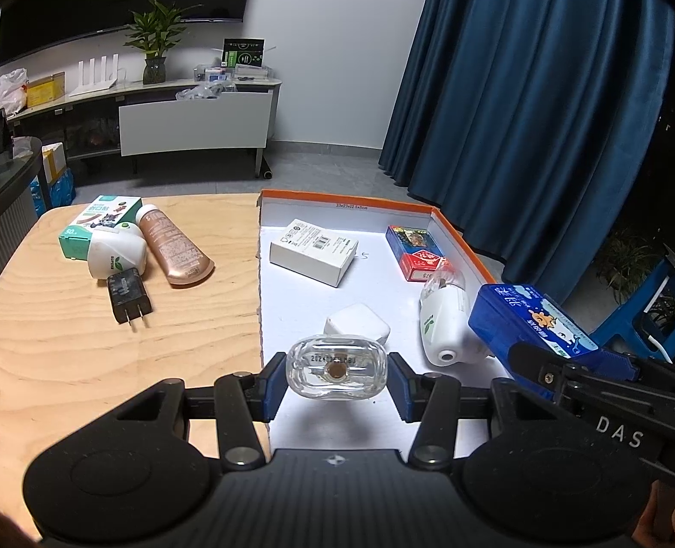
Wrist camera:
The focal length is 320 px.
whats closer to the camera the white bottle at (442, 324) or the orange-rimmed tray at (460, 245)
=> white bottle
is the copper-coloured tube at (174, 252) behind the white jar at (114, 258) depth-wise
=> yep
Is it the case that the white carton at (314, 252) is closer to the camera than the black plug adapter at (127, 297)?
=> nope
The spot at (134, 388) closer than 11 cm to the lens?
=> nope
